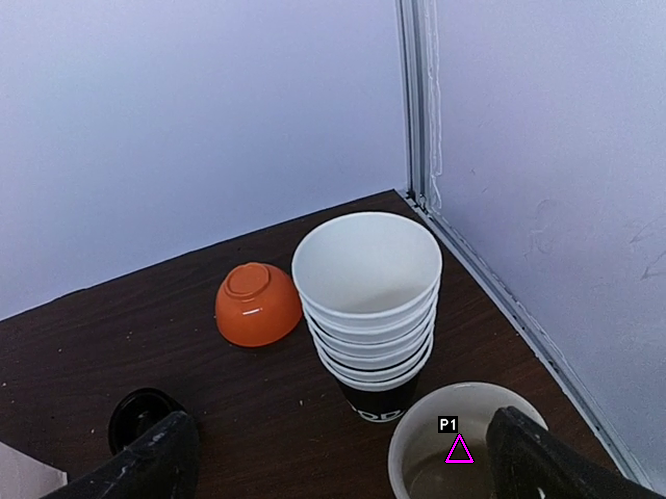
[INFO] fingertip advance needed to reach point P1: 89 mm.
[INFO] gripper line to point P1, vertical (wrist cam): 150 mm down.
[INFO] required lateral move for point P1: Right.
